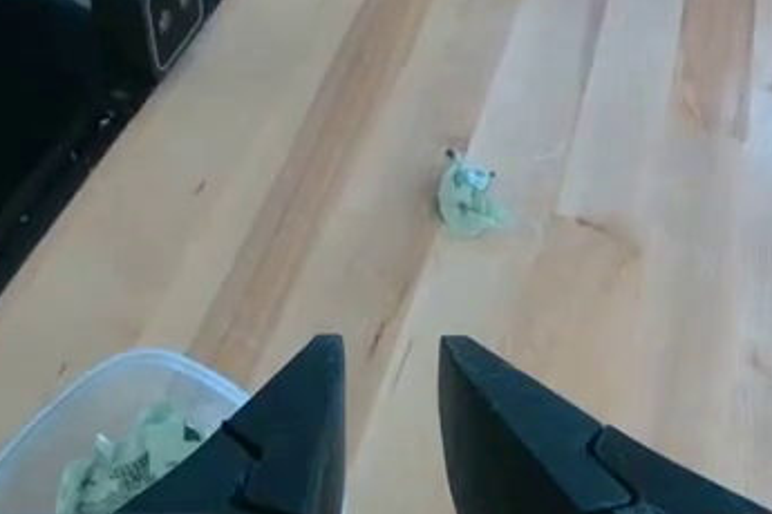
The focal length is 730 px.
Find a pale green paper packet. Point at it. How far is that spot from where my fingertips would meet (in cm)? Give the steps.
Where the fingertips would meet: at (409, 374), depth ≈ 10.9 cm
Pale green paper packet: at (473, 213), depth ≈ 30.9 cm
Forward = object depth - fingertip depth = 30.9 - 10.9 = 20.0 cm
Right of the fingertips ≈ 4.6 cm
Down from the fingertips ≈ -3.4 cm
Straight-line distance = √(forward² + right² + down²) = √(20.0² + 4.6² + (-3.4)²) = 20.8 cm
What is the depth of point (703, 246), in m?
0.33
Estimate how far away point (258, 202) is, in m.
0.30
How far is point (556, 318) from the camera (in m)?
0.30
